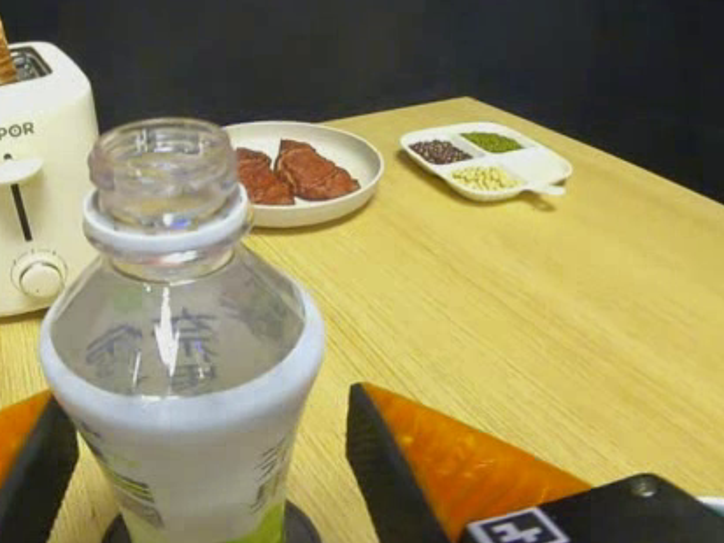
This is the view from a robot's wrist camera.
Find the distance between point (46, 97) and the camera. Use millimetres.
253 mm.
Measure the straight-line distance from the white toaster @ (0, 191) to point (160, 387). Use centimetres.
My estimate is 22.2 cm.
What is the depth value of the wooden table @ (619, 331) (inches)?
Looks like 15.5 in.
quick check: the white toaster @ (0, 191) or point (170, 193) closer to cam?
I'd say point (170, 193).
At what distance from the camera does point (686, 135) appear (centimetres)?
I'd say 94.0 cm.
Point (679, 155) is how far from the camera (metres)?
Depth: 0.967 m.
